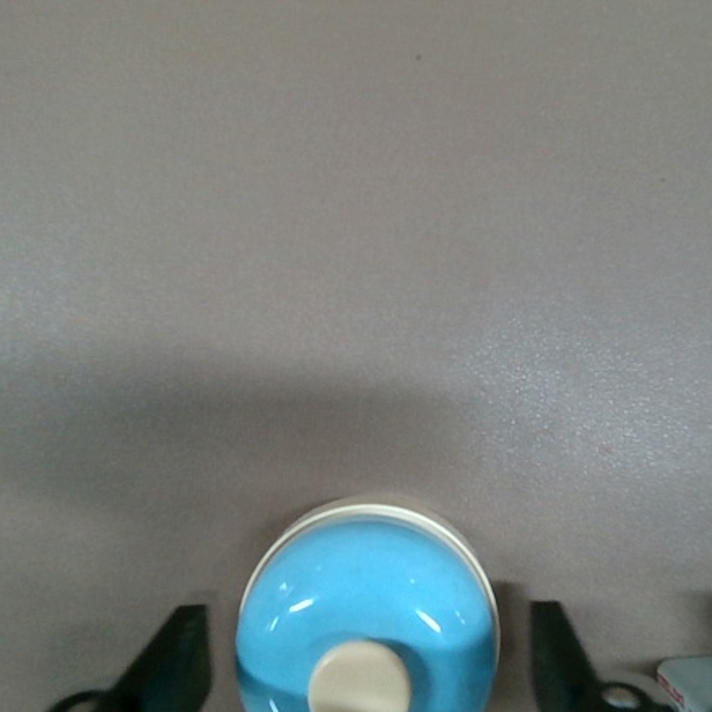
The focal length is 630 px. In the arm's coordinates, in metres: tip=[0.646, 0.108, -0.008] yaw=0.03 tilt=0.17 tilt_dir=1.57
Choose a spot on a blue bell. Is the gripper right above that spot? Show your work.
Blue bell: at (368, 612)
Where the gripper would land: (368, 621)
Gap right in the image ≈ 0.002 m
Gap up in the image ≈ 0.013 m
Image right, in the arm's axes = (cos(yaw), sin(yaw)) = (cos(0.03), sin(0.03)) = (1.000, 0.030)
Image up, in the arm's axes = (-sin(yaw), cos(yaw)) = (-0.030, 1.000)
Move = gap right × image right + gap up × image up = 0.002 × (1.000, 0.030) + 0.013 × (-0.030, 1.000) = (0.002, 0.013) m
Goal = tip + move = (0.646, 0.108) + (0.002, 0.013) = (0.648, 0.121) m
Distance to move = √(0.002² + 0.013²) = 0.013 m
Lined up (within 0.02 m)? 0.013 < 0.02, so yes
